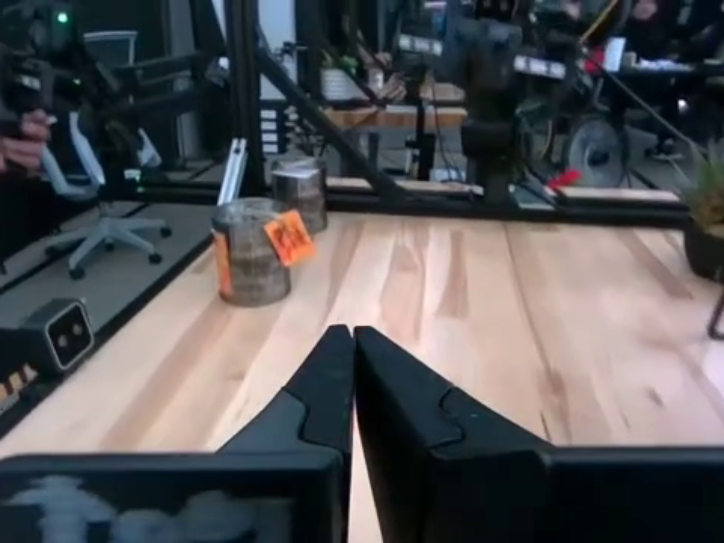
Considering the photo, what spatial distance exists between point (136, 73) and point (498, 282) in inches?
25.95

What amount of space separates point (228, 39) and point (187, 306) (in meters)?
0.395

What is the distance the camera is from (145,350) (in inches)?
16.26

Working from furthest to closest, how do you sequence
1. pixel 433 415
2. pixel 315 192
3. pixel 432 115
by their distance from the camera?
1. pixel 432 115
2. pixel 315 192
3. pixel 433 415

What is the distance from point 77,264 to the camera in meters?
2.470

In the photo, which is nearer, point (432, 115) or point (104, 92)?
point (104, 92)

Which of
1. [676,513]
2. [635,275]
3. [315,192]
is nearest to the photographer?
[676,513]

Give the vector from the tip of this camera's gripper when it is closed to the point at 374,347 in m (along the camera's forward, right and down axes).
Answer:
(-0.017, 0.003, -0.004)

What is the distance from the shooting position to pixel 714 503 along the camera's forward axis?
38mm

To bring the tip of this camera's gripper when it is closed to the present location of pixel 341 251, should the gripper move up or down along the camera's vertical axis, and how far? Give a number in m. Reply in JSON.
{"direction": "up", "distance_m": 0.043}

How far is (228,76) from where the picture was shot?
685 millimetres

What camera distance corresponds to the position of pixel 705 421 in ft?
1.177

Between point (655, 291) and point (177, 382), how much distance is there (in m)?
0.476

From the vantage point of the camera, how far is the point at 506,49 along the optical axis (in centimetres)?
50.7

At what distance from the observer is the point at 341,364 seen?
84mm

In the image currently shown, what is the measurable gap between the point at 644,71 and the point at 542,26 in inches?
159.12

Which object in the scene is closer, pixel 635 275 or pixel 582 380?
pixel 582 380

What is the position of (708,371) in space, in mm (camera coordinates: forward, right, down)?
(409, 270, 79)

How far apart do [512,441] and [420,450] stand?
1.1 centimetres

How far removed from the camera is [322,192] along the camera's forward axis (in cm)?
65.0

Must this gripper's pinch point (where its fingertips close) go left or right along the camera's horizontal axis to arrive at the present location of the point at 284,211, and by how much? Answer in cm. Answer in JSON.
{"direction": "left", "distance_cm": 7.6}

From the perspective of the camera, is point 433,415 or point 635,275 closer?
point 433,415

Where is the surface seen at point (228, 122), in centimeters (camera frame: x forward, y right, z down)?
(71.5, -20.0, -22.2)

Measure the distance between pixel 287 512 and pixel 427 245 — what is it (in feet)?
1.994

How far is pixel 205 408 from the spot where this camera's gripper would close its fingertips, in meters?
0.281

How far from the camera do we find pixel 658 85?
3.931 metres

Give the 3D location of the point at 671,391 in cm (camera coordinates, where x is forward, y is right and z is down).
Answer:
(38.7, 23.0, 9.0)
